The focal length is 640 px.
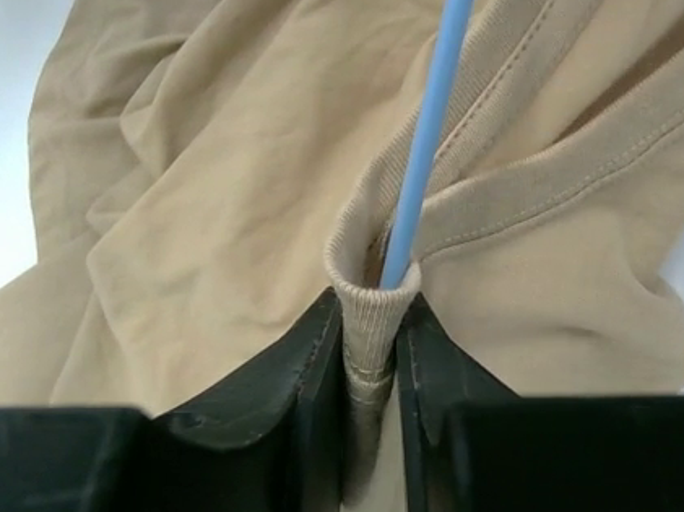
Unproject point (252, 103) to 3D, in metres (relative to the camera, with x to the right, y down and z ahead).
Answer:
(-0.039, -0.068, 0.283)

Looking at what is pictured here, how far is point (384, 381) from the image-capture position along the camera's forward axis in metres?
0.119

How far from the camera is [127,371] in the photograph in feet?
0.971

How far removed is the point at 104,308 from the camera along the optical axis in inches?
11.58

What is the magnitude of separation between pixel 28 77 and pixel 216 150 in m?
0.146

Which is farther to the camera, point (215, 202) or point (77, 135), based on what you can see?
point (77, 135)

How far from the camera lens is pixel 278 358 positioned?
0.102m

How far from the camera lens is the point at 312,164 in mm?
282

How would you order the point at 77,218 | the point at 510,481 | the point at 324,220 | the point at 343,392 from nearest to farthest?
1. the point at 510,481
2. the point at 343,392
3. the point at 324,220
4. the point at 77,218

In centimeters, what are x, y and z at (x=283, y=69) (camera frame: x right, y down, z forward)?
(-2.6, -8.3, 28.2)

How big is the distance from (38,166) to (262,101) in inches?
5.47

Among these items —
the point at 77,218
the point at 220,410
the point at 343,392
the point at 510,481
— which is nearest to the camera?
the point at 510,481

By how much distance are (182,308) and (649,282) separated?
0.197 meters

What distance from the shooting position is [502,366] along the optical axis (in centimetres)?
24.2

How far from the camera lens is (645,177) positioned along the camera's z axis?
239 millimetres

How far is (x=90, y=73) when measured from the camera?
336mm

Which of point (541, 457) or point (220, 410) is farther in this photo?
point (220, 410)

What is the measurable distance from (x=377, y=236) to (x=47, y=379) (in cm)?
23.7

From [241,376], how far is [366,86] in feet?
0.689

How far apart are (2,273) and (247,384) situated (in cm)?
29.8

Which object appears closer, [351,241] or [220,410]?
[220,410]

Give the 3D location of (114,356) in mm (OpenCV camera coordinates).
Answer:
(-102, 45, 299)

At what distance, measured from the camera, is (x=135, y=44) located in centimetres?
32.0
